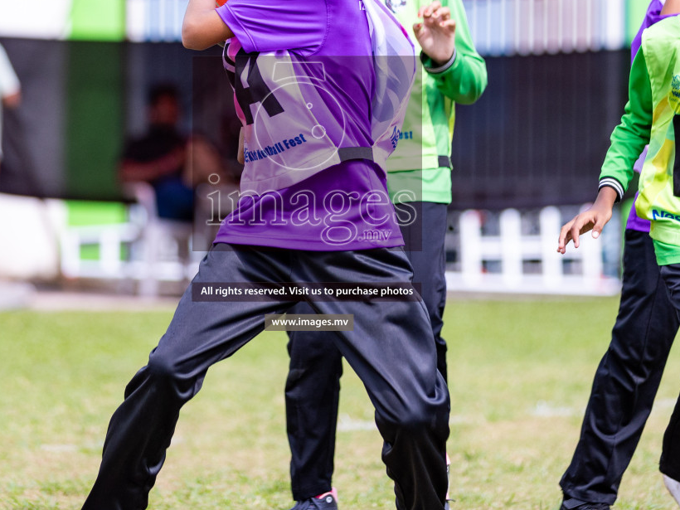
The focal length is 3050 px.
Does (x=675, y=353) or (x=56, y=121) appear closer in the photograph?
(x=675, y=353)

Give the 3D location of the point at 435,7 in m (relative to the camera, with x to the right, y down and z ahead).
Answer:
(0.24, -0.62, 7.61)

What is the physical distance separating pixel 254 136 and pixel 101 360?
9.48 metres

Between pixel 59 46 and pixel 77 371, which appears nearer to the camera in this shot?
pixel 77 371

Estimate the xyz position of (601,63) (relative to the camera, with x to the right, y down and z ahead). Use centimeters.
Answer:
(202, -148, 2347)

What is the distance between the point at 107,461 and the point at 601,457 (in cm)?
209

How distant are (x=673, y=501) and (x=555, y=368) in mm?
6674

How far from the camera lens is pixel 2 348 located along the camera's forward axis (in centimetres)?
1760

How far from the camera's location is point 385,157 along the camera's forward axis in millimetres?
7733

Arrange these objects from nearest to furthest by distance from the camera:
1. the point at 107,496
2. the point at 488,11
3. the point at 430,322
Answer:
the point at 107,496 < the point at 430,322 < the point at 488,11

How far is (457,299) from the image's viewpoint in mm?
24368

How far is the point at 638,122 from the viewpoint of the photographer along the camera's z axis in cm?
845

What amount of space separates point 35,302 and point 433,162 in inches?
589

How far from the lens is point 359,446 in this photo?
11.8 meters

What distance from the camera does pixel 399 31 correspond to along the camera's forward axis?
7691 millimetres

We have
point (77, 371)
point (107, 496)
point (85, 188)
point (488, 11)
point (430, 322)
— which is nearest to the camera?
point (107, 496)

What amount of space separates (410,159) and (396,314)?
184cm

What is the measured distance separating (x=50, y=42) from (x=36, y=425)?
39.3 feet

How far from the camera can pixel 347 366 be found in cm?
1599

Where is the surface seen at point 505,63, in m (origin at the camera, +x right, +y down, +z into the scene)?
(1.32, -1.53, 24.32)

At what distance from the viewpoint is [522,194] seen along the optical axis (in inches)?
929

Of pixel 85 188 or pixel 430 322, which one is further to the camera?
pixel 85 188

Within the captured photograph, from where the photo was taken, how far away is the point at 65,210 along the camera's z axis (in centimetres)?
2894
